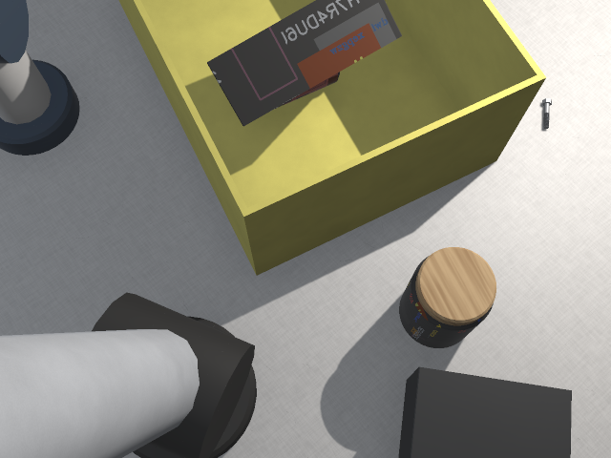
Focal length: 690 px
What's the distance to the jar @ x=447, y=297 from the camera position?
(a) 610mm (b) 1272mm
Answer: (a)
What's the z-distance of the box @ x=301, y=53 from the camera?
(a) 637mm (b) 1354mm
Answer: (a)
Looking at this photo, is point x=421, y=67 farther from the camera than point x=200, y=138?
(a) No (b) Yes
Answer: (b)
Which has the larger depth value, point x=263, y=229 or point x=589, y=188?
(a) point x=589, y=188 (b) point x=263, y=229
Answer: (a)
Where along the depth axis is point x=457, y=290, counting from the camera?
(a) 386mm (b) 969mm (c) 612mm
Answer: (c)
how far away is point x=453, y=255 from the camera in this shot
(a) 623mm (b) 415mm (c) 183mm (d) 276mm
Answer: (a)
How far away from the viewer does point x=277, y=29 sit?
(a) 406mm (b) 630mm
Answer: (b)
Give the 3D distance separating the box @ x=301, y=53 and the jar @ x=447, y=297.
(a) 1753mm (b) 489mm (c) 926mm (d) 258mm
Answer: (d)
